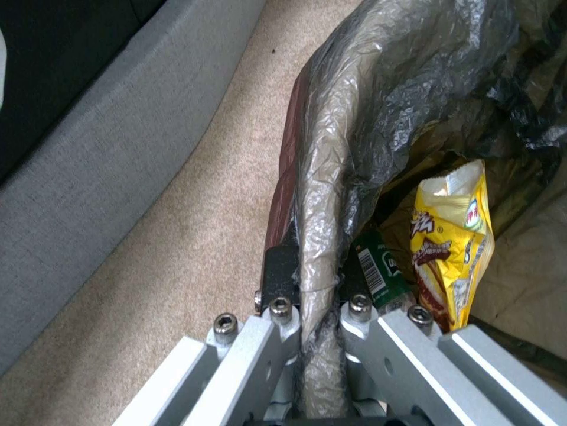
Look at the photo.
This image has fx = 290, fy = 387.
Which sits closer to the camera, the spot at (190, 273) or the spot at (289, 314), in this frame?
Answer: the spot at (289, 314)
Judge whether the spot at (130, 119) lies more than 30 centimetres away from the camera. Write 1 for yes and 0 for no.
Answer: 1
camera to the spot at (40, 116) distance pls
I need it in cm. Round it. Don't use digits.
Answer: thirty-six centimetres
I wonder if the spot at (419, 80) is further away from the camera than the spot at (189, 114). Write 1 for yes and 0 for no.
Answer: 0
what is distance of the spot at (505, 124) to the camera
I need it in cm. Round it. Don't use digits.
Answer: nineteen centimetres
